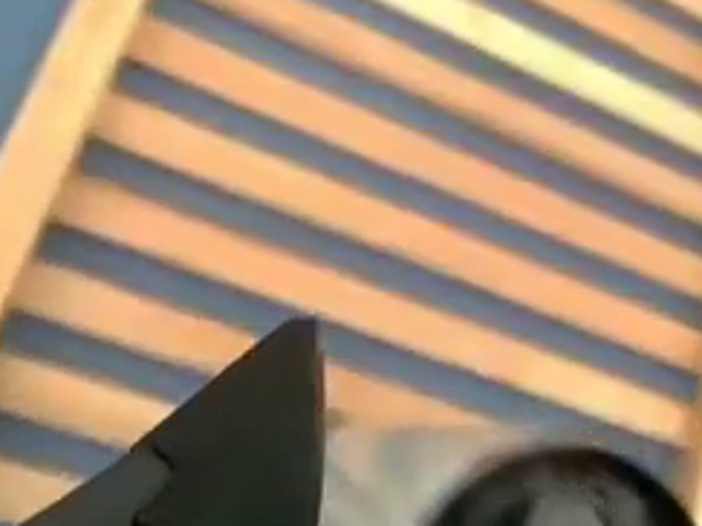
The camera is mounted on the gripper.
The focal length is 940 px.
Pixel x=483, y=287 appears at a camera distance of 31 centimetres.
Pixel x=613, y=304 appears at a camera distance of 32 centimetres.
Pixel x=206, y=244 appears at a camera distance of 29 centimetres.
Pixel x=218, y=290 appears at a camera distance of 29 centimetres.
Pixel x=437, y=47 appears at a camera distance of 32 centimetres.
